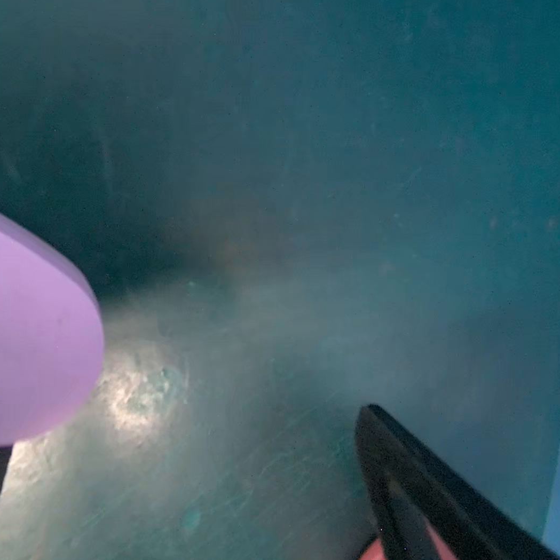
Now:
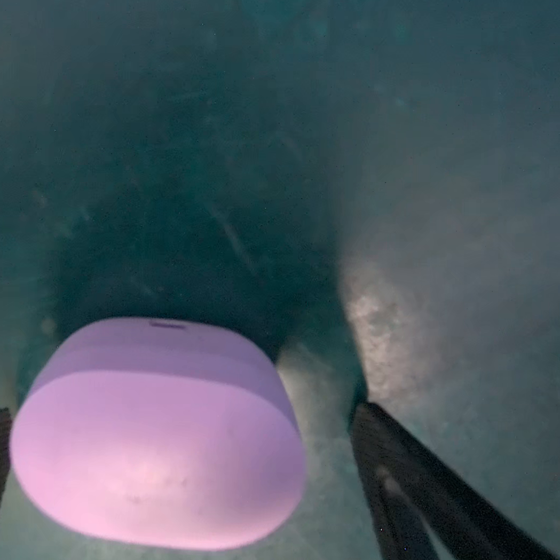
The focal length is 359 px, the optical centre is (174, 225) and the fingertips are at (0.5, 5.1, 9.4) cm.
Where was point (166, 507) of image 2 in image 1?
out of view
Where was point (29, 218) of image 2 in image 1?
out of view
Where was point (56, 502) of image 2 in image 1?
out of view
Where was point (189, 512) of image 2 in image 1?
out of view
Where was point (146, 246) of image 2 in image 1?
[31, 135]
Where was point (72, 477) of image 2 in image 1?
out of view
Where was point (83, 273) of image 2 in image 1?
out of view
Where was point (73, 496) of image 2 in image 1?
out of view
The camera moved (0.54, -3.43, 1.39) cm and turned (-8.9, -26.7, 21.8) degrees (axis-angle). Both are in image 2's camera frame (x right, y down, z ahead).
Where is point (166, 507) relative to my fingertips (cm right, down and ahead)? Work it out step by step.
Match in image 1: out of view, so can't triangulate
Depth ≈ 7.5 cm
Right of the camera ≈ -0.2 cm
Down from the camera ≈ 5.5 cm
From the fingertips = (right, down, depth) - fingertips = (-0.2, 5.5, 7.5) - (0.5, 5.1, 9.4) = (-0.7, 0.4, -1.9) cm
Would closing now pinch that exact spot? yes
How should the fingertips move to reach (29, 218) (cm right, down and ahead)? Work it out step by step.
Match in image 1: out of view, so can't triangulate
Depth ≈ 8.4 cm
Right of the camera = (x - centre x) × depth / focal length = (29 - 174) × 8.4 / 359 = -3.4 cm
Down from the camera = (y - centre y) × depth / focal length = (218 - 225) × 8.4 / 359 = -0.2 cm
From the fingertips = (right, down, depth) - fingertips = (-3.4, -0.2, 8.4) - (0.5, 5.1, 9.4) = (-3.9, -5.3, -1.0) cm
Would closing now pinch that exact spot? no
